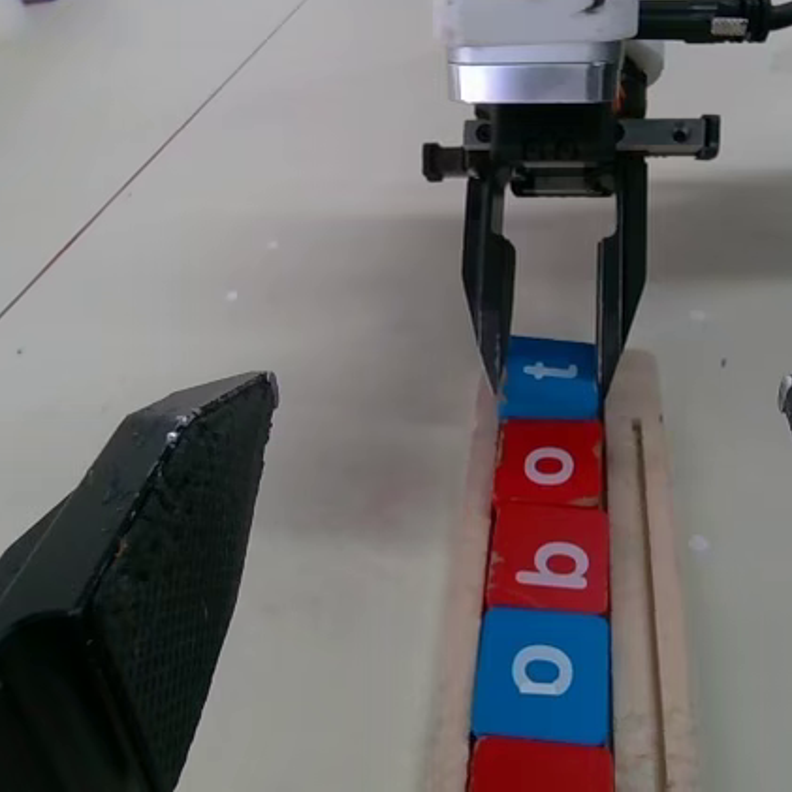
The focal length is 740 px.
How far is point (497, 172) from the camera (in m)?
0.23
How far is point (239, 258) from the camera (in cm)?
31.1
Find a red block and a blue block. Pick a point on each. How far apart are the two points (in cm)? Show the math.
Red block: pixel (548, 565), depth ≈ 19.6 cm
Blue block: pixel (544, 659), depth ≈ 17.9 cm
Offset in the image plane ≈ 1.8 cm
Depth offset = 19.6 - 17.9 = 1.7 cm
Total distance = √(offset in the image plane² + depth offset²) = √(1.8² + 1.7²) = 2.5 cm
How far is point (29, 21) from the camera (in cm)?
55.1
